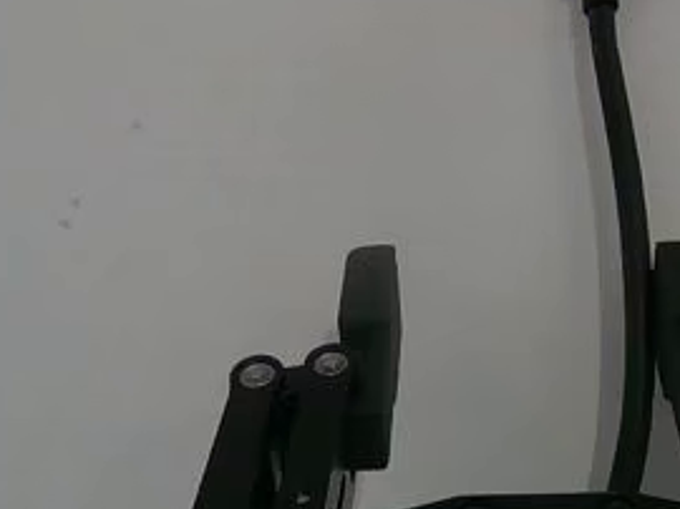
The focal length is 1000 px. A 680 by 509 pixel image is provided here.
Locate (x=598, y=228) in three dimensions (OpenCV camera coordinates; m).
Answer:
(0.046, -0.005, 0.174)

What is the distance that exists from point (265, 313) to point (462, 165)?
4.5 cm

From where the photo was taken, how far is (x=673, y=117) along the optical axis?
175mm

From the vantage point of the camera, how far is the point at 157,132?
8.30 inches

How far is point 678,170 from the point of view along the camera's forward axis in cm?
17.1

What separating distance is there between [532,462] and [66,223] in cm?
10.6

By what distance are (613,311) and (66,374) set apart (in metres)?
0.102

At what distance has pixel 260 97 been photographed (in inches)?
8.09

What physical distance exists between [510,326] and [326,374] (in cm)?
4.2

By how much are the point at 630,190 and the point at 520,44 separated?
0.040m

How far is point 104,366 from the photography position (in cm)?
19.3

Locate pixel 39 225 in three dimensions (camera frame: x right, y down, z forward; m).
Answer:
(-0.060, -0.006, 0.211)

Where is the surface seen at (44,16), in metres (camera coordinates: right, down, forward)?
(-0.067, -0.055, 0.235)

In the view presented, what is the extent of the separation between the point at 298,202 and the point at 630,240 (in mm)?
64

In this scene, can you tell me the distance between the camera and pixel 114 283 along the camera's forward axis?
0.199 meters

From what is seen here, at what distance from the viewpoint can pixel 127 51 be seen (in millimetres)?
223

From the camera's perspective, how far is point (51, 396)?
0.640ft

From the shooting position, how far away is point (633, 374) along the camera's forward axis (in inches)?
6.41

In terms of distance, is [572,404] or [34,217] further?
[34,217]
